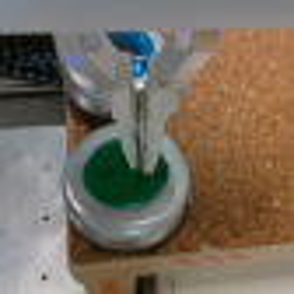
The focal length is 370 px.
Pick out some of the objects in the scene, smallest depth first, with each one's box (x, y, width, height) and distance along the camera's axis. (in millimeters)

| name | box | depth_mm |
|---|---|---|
| round silver tin | [63, 122, 126, 130] | 180 |
| round silver tin | [63, 63, 49, 56] | 218 |
| blue plastic object | [105, 32, 49, 45] | 223 |
| black keyboard | [0, 35, 63, 59] | 1835 |

